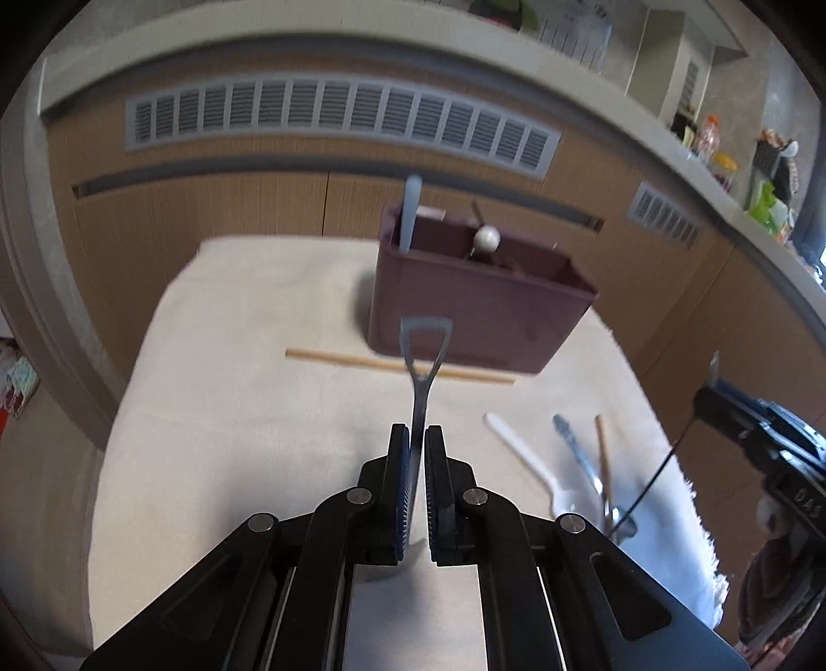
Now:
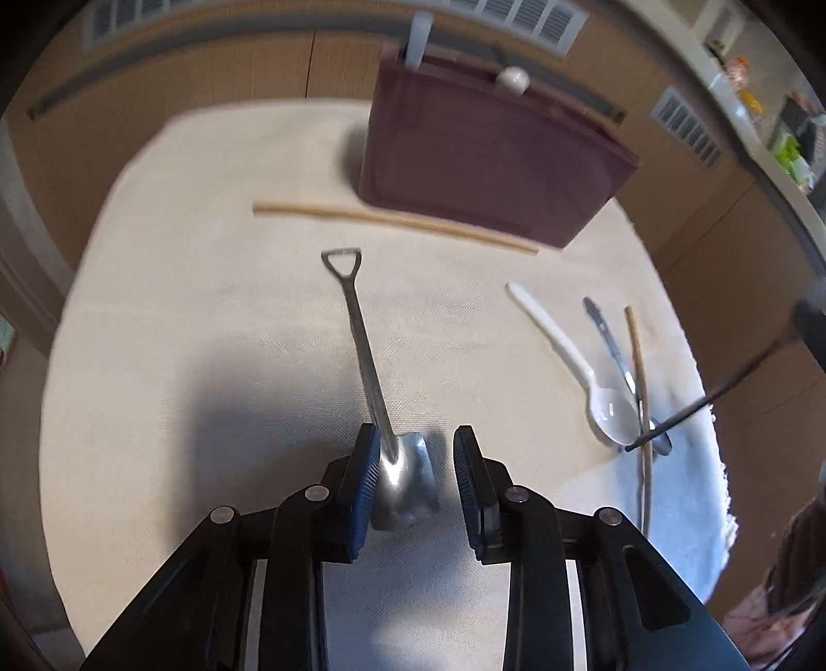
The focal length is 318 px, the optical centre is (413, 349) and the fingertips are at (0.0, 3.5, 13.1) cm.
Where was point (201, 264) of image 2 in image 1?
[247, 395]
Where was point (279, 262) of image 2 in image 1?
[308, 402]
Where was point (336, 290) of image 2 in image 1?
[352, 430]
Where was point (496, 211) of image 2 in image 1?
[477, 353]
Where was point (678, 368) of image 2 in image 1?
[647, 460]
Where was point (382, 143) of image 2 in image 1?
[384, 309]
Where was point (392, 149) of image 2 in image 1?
[392, 314]
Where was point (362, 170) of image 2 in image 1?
[370, 323]
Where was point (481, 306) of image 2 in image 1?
[462, 437]
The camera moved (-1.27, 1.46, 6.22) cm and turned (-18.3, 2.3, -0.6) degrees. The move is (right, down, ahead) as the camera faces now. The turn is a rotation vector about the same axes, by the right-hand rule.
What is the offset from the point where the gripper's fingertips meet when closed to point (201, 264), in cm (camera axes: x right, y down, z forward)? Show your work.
Same point in image 1: (247, 395)
Lens distortion: too large to triangulate
Depth ≈ 15.0 cm
Right of the camera ≈ -12.3 cm
Down from the camera ≈ -4.9 cm
From the fingertips = (right, down, depth) − fingertips = (-12.3, -4.9, 15.0) − (0.0, 3.5, 13.1) = (-12.3, -8.4, 1.9) cm
Would the fingertips close on that exact spot? no
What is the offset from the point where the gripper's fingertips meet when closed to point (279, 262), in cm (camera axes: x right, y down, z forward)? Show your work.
Same point in image 1: (308, 402)
Lens distortion: too large to triangulate
Depth ≈ 16.3 cm
Right of the camera ≈ -7.6 cm
Down from the camera ≈ -4.9 cm
From the fingertips = (right, down, depth) − fingertips = (-7.6, -4.9, 16.3) − (0.0, 3.5, 13.1) = (-7.6, -8.4, 3.2) cm
Would the fingertips close on that exact spot? no
